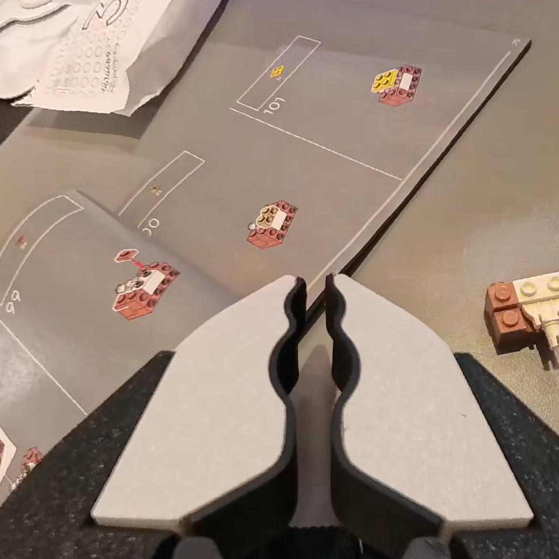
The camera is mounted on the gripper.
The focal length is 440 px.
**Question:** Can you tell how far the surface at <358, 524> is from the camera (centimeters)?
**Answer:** 6.8 cm

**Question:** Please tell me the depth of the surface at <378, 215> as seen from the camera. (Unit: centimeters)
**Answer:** 18.4 cm

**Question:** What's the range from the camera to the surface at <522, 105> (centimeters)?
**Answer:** 19.0 cm

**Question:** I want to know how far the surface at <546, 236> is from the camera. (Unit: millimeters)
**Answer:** 158 mm

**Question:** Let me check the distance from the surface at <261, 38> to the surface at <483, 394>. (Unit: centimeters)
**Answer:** 26.4 cm

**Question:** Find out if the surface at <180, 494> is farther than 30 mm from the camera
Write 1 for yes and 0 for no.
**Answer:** 1

